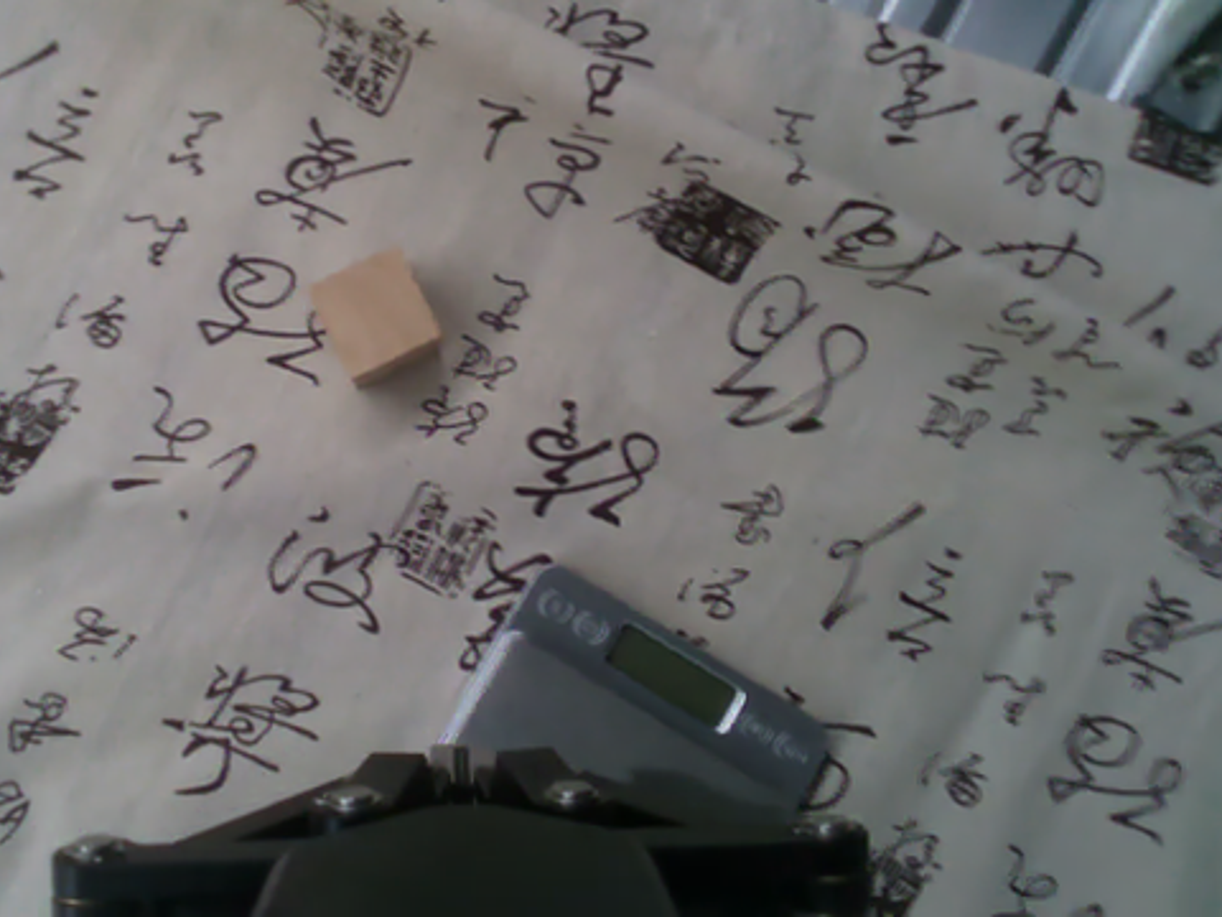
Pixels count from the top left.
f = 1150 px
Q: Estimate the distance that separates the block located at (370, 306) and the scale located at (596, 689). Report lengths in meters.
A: 0.135 m.
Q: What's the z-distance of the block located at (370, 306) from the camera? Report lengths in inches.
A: 13.2 in.
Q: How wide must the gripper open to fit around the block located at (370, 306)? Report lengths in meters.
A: 0.030 m.
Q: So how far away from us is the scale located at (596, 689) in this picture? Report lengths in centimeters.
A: 35.3 cm.
